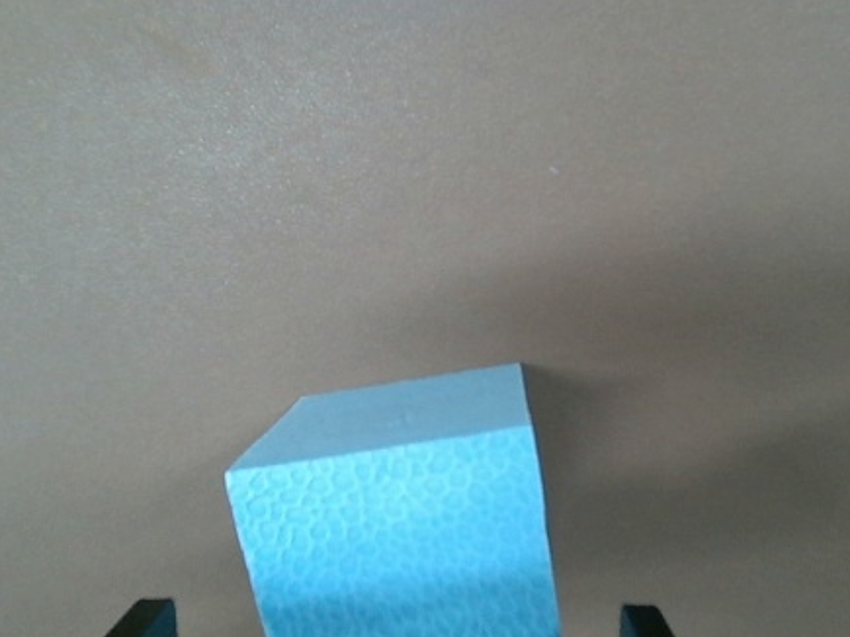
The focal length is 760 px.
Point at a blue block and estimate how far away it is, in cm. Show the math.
Position in the image: (391, 499)
Opposite edges: (252, 581), (545, 537)
Size in the image = sqrt((545 - 252)^2 + (581 - 537)^2) = 296 px
True size ≈ 5.7 cm
Distance from the camera = focal length * true size / size in the image = 760 * 5.7 / 296 = 14.6 cm
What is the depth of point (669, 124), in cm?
18.6
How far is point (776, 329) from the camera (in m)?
0.19
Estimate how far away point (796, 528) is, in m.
0.20
